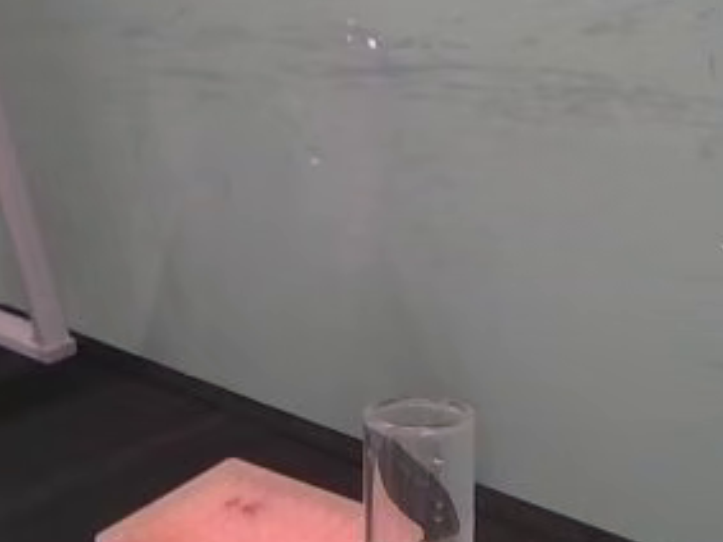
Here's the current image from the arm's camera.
Operator: Estimate, in the real 3D scene, the distance from the tube at (415, 510) to the surface at (88, 346). In cm, please.
Robot: about 65.6cm
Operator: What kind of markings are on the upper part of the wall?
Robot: Faint dark smudges and streaks
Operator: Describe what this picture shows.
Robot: A clear glass cylinder and a flat pinkish object are on a black surface in front of a smudged grey-green wall, with part of a pale frame at the left edge.
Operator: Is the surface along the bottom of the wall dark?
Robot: Yes, it's black
